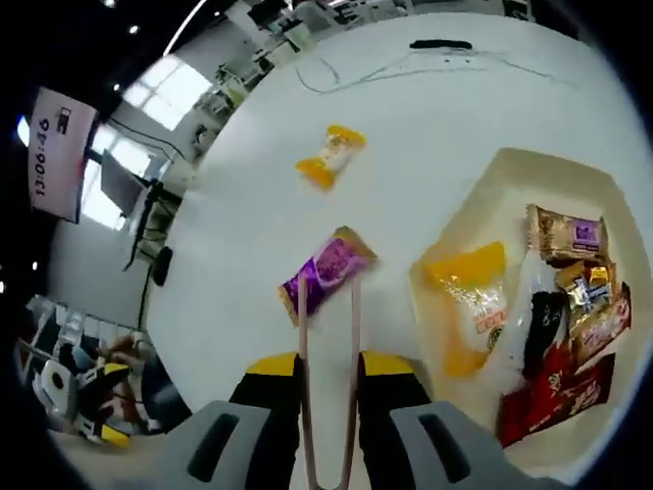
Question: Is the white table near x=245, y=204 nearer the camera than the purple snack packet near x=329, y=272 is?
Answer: No

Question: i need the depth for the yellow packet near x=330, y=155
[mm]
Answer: About 202 mm.

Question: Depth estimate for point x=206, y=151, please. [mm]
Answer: Roughly 3442 mm from the viewpoint.

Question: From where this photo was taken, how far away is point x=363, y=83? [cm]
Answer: Roughly 25.8 cm.

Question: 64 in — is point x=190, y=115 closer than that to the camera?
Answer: No

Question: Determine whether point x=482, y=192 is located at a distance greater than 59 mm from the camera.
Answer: Yes

